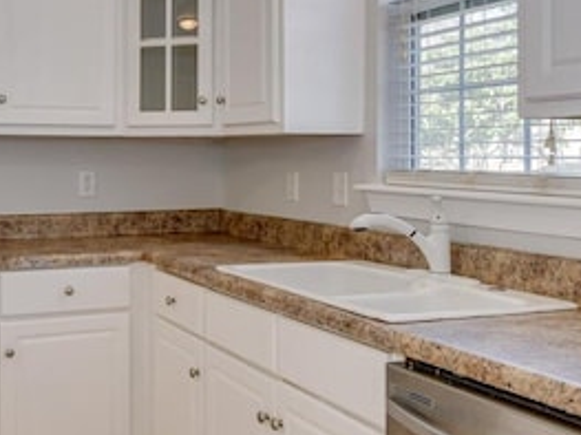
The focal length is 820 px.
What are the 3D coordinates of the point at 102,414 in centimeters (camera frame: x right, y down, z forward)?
(-65, 67, 287)

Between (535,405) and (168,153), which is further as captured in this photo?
(168,153)

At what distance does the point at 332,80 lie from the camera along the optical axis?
2.63 m

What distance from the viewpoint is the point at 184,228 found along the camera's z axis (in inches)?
140

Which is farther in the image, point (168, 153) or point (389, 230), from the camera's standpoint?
point (168, 153)

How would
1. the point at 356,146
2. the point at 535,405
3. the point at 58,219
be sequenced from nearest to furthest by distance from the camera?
the point at 535,405 < the point at 356,146 < the point at 58,219

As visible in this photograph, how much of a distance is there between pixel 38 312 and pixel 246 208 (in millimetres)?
1028

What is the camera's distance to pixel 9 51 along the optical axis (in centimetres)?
283

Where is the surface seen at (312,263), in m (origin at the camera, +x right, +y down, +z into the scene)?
(0.06, 0.14, 2.59)

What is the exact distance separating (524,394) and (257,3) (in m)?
1.67

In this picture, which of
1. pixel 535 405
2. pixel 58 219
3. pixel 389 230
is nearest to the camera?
pixel 535 405

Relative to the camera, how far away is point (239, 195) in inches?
137

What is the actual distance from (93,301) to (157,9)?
110 centimetres

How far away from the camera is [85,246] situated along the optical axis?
3026 mm

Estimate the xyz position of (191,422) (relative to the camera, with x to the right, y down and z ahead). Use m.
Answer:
(-0.31, 0.62, 2.58)

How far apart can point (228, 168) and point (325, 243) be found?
864 mm

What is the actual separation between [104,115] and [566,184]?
1.67m

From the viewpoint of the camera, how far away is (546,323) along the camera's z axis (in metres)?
1.75

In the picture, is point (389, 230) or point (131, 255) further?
point (131, 255)

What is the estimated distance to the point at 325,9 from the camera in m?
2.59

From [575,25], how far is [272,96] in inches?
45.4

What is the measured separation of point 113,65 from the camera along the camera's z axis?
3020 mm

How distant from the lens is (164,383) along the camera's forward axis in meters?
2.78
